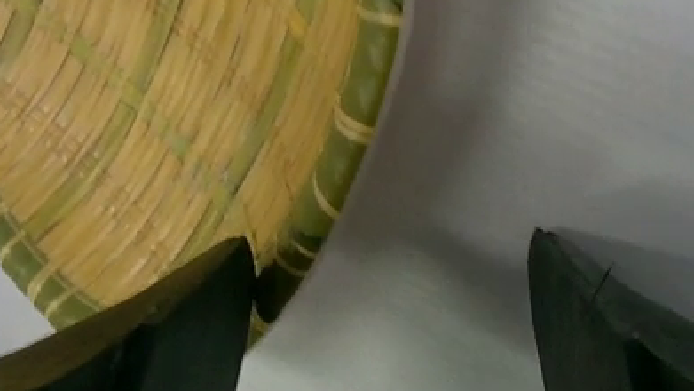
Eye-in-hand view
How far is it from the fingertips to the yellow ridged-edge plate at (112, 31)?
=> 9.8 cm
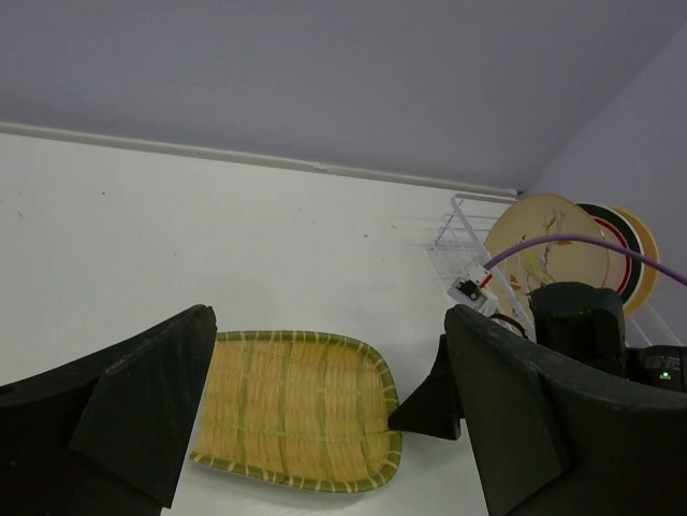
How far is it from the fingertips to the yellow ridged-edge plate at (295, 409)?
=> 31.6 cm
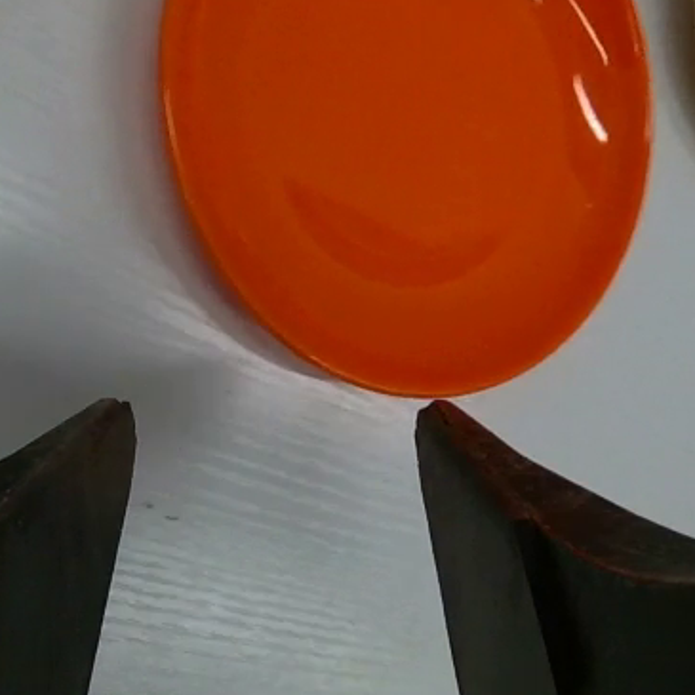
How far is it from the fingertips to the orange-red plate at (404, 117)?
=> 9.5 cm
